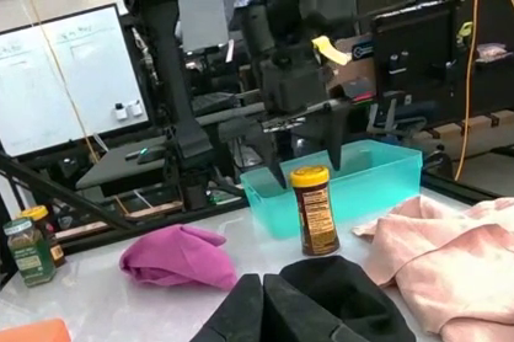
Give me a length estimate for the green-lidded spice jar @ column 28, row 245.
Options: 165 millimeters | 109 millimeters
109 millimeters
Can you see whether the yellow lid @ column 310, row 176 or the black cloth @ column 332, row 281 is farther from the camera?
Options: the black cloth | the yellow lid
the yellow lid
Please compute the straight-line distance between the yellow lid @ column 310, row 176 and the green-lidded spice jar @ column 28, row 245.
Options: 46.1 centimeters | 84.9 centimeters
46.1 centimeters
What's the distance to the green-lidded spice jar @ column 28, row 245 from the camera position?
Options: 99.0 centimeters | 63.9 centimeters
63.9 centimeters
